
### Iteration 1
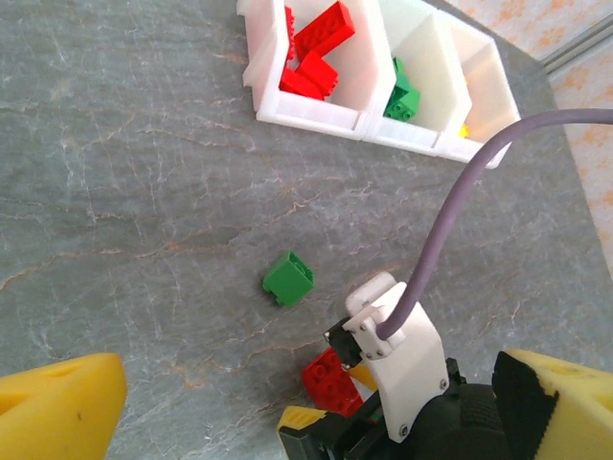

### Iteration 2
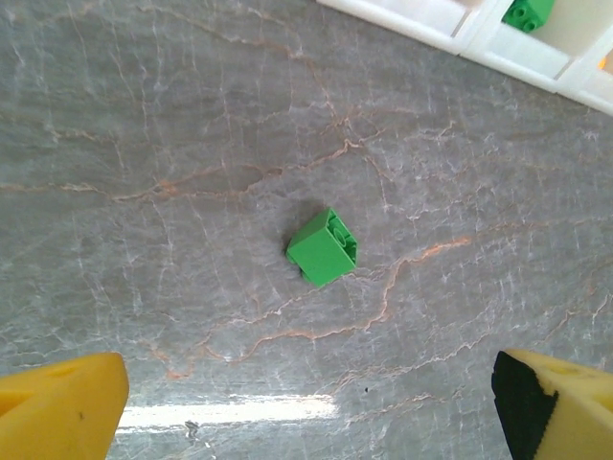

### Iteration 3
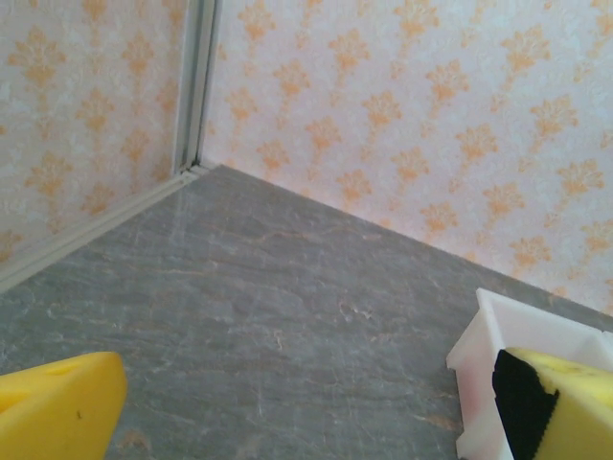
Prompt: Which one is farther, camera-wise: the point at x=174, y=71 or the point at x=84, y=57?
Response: the point at x=174, y=71

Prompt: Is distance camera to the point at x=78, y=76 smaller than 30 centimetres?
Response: nope

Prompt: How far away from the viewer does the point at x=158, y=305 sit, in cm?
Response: 34.6 centimetres

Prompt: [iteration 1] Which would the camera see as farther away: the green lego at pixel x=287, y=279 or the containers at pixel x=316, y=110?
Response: the containers

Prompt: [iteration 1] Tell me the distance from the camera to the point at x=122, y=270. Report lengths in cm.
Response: 26.6 centimetres

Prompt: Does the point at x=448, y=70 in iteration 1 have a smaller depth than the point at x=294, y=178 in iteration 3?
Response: yep

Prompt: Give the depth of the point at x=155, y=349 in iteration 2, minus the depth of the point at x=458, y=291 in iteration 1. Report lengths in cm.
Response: -24.5 centimetres

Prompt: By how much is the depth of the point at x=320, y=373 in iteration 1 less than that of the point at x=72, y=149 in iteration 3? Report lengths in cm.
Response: 12.7 centimetres

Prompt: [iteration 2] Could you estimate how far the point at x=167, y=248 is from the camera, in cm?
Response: 20.5 centimetres

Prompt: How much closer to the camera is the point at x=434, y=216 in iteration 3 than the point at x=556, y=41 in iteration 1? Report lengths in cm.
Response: 22.6 centimetres

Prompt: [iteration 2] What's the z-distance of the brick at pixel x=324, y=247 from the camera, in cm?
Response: 21.9 centimetres

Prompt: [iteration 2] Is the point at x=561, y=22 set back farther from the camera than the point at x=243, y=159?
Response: yep

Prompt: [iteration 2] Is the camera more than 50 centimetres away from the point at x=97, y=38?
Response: nope

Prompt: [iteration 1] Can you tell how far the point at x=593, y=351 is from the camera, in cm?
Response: 56.3 centimetres

